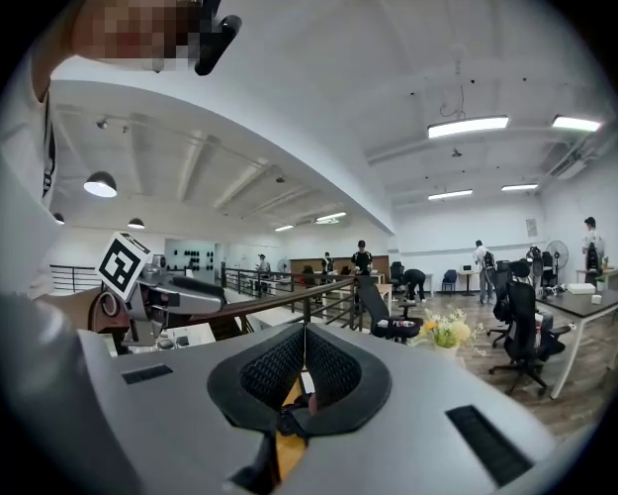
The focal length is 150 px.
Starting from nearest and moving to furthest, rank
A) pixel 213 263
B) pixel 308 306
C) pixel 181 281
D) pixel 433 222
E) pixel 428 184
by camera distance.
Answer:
pixel 181 281 < pixel 308 306 < pixel 428 184 < pixel 433 222 < pixel 213 263

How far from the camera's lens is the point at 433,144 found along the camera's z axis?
6.788ft

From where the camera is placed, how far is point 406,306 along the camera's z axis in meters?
1.698

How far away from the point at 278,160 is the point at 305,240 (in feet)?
18.986

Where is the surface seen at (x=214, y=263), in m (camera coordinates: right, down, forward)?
(-4.060, 0.700, 5.777)

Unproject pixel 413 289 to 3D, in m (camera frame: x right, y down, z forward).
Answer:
(3.029, 1.221, 3.720)

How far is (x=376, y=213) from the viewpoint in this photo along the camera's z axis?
304.0cm

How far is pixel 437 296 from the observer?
3.658 meters

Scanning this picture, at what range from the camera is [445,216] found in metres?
3.911

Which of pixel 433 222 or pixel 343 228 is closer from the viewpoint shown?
pixel 433 222

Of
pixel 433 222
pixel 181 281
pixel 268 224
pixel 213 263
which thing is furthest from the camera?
pixel 268 224

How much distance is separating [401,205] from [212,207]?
7.527 metres

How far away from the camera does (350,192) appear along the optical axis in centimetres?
203.6

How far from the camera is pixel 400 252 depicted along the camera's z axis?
4.916 meters

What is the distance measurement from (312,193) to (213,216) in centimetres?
440.4

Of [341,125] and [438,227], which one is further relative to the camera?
[438,227]

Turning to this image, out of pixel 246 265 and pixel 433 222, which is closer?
pixel 433 222

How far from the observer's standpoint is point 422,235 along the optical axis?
14.570ft

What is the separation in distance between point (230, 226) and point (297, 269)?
3583mm

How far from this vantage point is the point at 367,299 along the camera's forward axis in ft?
5.924

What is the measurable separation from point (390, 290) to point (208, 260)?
6856 millimetres

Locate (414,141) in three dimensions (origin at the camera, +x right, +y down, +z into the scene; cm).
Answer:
(210.5, -212.6, 222.9)

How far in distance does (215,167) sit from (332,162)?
11.032ft
